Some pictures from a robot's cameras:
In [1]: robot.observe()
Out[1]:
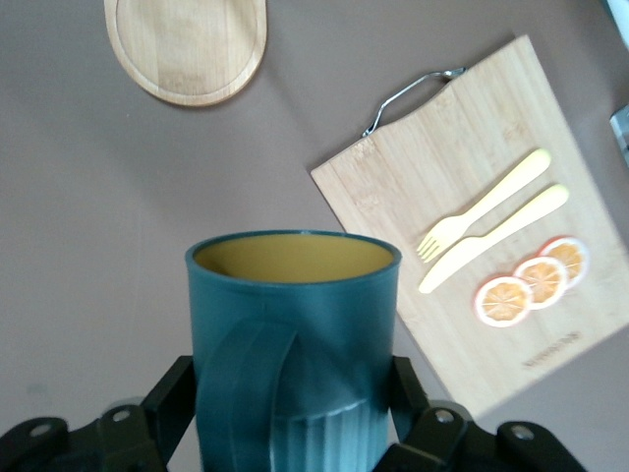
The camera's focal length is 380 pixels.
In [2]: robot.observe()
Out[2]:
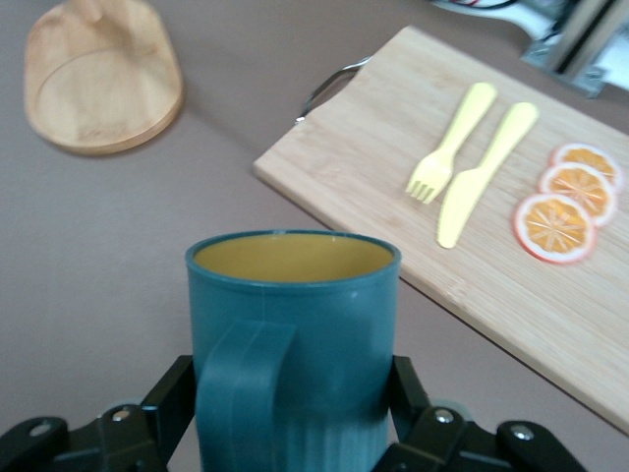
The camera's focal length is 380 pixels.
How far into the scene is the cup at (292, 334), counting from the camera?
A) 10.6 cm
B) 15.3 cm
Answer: A) 10.6 cm
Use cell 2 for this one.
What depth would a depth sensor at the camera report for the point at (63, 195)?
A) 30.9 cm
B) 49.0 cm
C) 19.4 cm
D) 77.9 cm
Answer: A) 30.9 cm
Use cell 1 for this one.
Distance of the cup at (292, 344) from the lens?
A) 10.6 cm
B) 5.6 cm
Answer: A) 10.6 cm
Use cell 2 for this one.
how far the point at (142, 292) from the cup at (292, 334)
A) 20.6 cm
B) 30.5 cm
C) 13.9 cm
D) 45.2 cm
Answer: A) 20.6 cm
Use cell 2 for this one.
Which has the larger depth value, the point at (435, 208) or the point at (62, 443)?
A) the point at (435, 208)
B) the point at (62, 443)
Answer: A) the point at (435, 208)
